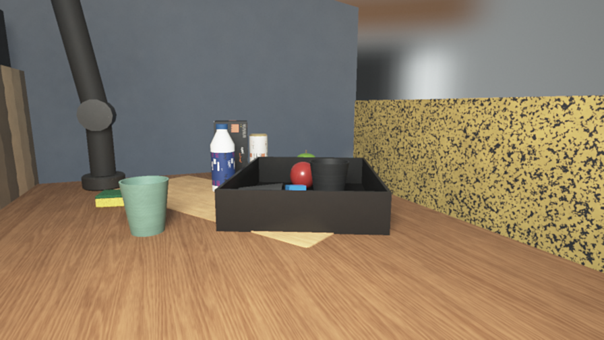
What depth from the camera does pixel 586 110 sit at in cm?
62.9

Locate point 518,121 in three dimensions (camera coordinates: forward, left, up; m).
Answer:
(0.748, -0.458, 0.102)

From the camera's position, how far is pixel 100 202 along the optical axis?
0.752 metres

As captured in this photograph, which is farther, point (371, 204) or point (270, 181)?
point (270, 181)

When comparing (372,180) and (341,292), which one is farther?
(372,180)

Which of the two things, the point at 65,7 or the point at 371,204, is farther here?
the point at 65,7

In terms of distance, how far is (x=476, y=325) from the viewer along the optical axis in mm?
356

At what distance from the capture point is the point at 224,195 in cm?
60.7

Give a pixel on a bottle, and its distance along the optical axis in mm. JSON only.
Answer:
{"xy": [222, 156], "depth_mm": 872}

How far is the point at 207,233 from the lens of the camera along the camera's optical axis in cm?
60.8

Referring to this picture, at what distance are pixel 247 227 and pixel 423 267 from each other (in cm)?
29.3

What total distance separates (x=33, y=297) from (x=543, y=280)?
0.616 meters

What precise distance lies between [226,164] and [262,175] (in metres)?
0.147

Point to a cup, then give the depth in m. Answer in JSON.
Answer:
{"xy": [145, 204], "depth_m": 0.577}

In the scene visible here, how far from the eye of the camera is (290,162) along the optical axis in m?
0.990

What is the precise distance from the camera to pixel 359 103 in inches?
51.71

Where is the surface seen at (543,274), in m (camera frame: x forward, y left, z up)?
(0.465, -0.317, -0.137)

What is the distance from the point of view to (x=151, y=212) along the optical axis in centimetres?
58.6

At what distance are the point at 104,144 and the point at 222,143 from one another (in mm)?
316
